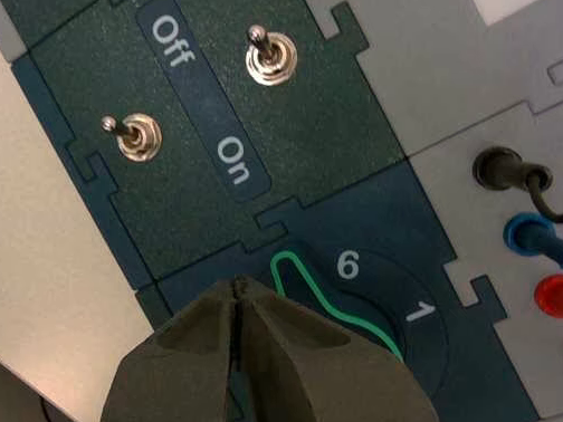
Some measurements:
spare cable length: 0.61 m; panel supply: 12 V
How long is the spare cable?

The spare cable is 0.61 m long.

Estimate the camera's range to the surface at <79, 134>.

167 mm

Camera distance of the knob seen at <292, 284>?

170 mm

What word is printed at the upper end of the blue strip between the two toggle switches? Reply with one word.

Off

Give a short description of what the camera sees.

A panel made of interlocking green, blue and grey pieces fills most of the view, with two metal toggle switches and a strip of lettering on it. Dark gripper fingers reach in from the bottom, next to a bright green curved outline and some white numbers. Black, blue and red round parts sit along the right side, and a pale surface lies to the left.

